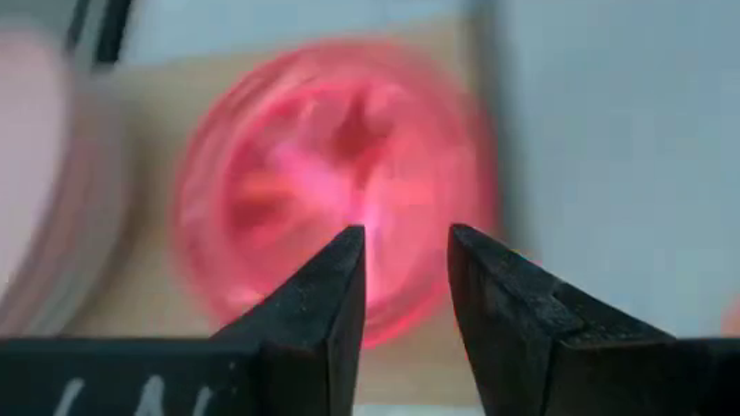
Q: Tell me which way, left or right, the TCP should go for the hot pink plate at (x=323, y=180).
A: Left.
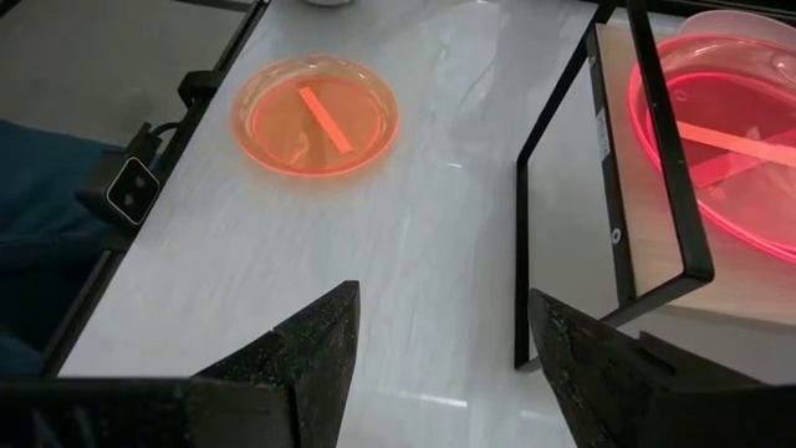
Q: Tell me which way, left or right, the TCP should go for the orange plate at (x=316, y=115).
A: Left.
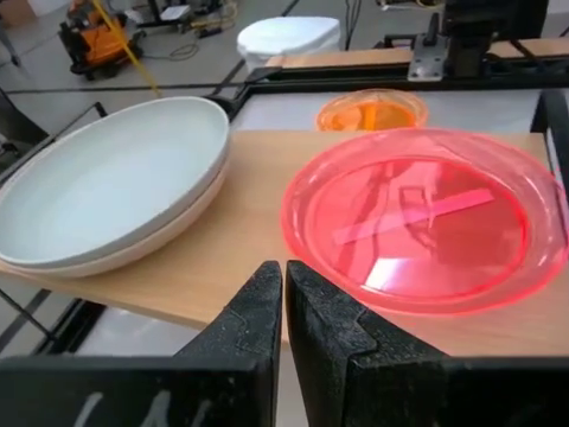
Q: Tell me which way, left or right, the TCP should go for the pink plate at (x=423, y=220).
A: Right.
